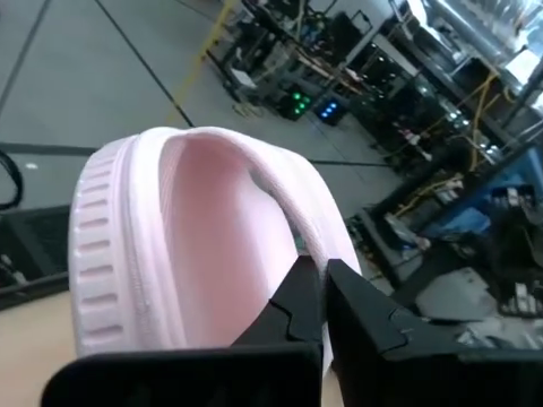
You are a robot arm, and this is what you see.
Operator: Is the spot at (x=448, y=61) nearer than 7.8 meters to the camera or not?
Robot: yes
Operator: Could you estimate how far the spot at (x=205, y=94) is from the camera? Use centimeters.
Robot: approx. 373.4 centimeters
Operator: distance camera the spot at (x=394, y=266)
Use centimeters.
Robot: approx. 121.3 centimeters
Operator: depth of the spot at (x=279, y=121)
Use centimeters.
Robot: approx. 481.5 centimeters
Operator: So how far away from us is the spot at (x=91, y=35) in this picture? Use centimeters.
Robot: approx. 297.8 centimeters
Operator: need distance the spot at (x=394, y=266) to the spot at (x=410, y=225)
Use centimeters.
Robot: approx. 18.3 centimeters
